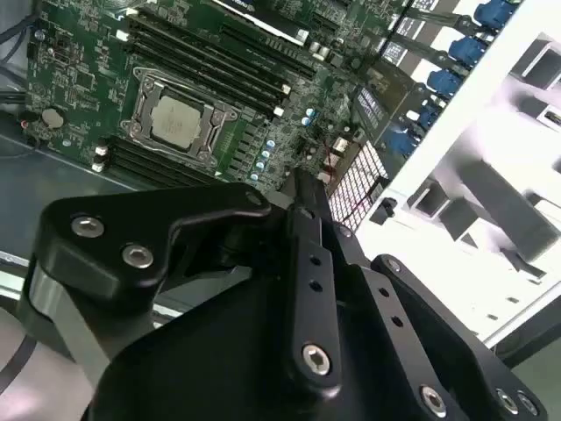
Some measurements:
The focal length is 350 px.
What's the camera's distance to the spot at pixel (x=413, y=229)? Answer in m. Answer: Close to 0.424 m.
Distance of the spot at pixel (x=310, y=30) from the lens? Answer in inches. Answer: I'd estimate 11.6 in.
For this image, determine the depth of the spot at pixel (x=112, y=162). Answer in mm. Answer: Roughly 367 mm.
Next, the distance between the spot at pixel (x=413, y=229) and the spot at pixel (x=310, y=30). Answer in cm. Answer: Best guess: 25.9 cm.
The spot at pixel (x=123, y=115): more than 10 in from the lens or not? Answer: Yes
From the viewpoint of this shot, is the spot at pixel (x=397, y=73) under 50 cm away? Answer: Yes
